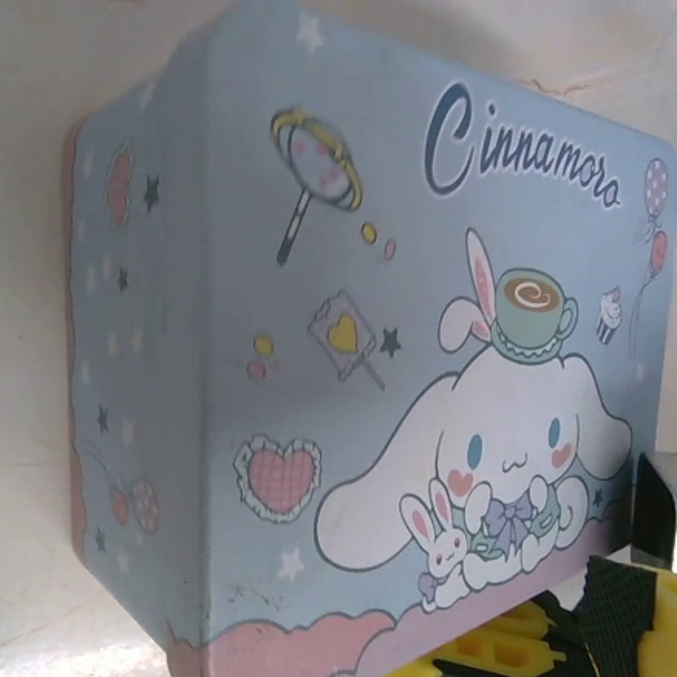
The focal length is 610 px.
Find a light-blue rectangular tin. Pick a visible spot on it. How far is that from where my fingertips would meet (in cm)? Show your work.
Where the fingertips would meet: at (279, 593), depth ≈ 9.3 cm
Light-blue rectangular tin: at (391, 388), depth ≈ 12.0 cm
Forward = object depth - fingertip depth = 12.0 - 9.3 = 2.7 cm
Right of the fingertips ≈ 2.3 cm
Down from the fingertips ≈ -3.1 cm
Distance = √(forward² + right² + down²) = √(2.7² + 2.3² + (-3.1)²) = 4.7 cm
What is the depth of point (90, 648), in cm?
17.1
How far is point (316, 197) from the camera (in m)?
0.10
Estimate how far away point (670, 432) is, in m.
0.40
